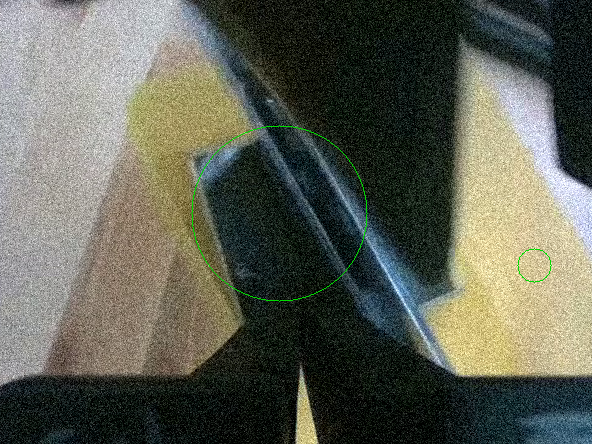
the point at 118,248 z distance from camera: 21 cm
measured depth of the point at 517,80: 36 cm
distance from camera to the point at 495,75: 35 cm
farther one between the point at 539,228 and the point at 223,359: the point at 539,228
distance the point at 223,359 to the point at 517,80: 39 cm
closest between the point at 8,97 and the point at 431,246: the point at 431,246
